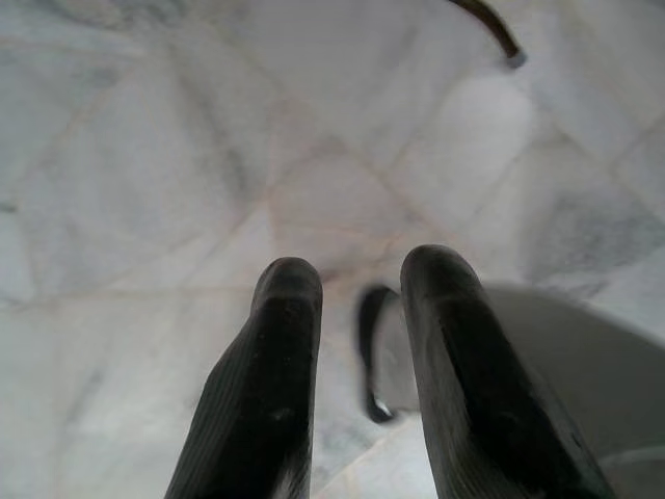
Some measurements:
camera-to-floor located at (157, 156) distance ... 26.6 inches.
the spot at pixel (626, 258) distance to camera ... 26.3 inches.
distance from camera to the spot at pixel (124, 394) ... 25.5 inches.
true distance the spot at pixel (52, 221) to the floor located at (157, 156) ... 7.8 inches.
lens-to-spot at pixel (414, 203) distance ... 26.3 inches.
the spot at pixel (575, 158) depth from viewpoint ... 26.6 inches.
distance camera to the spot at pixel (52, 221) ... 26.4 inches.
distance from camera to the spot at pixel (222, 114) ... 26.7 inches.
